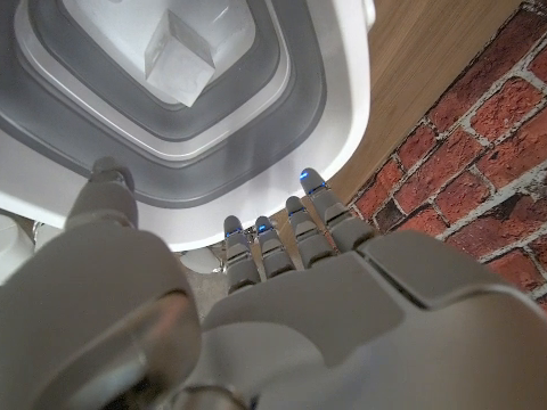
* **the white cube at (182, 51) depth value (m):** 0.247
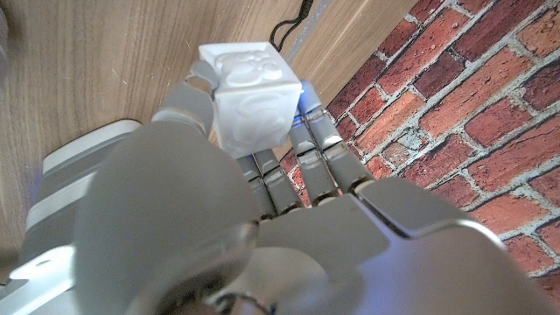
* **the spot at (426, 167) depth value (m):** 0.465
